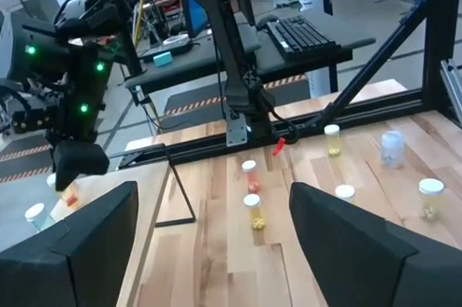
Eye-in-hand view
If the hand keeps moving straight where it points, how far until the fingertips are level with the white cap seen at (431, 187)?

Estimated 26.2 cm.

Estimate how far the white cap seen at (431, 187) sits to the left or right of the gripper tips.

For the white cap seen at (431, 187): 31.6 cm to the right.

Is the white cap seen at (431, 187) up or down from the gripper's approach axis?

For pointing at the white cap seen at (431, 187), the required vertical shift in the gripper's own frame is down.

